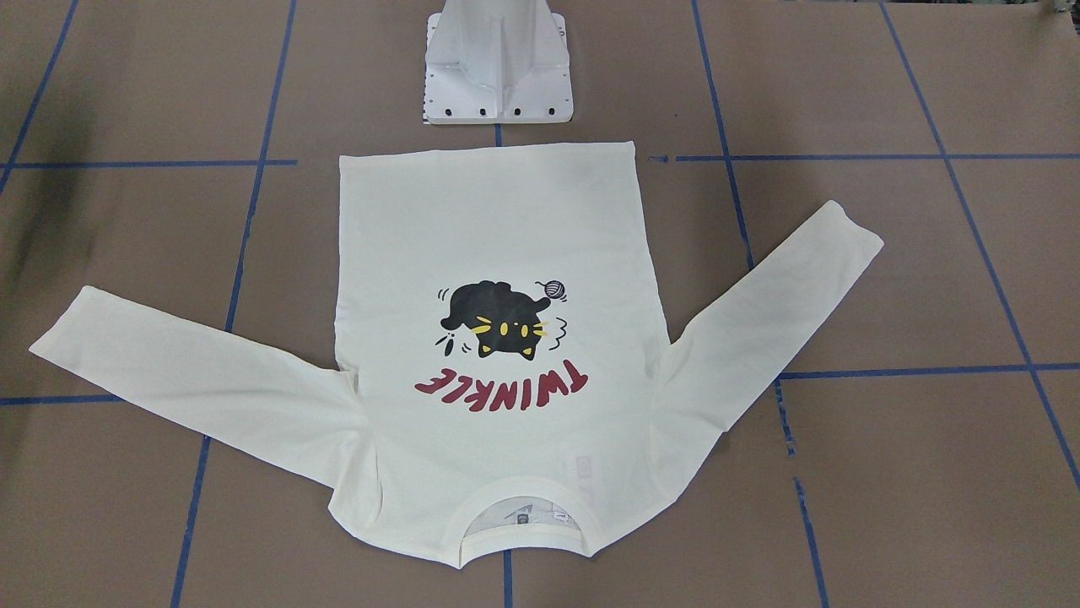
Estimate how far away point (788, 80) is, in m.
1.12
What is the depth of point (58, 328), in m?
0.83
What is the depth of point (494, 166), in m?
0.99
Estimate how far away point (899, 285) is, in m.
0.93
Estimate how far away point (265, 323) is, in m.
0.85
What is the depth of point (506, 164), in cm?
98.8
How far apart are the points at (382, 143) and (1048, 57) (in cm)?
132.9
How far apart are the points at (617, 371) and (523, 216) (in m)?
0.29
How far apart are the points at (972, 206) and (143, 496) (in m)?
1.35
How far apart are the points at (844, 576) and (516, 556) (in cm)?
42.2
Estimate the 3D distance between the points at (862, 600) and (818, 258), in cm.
49.6
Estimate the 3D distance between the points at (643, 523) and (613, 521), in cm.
3.8
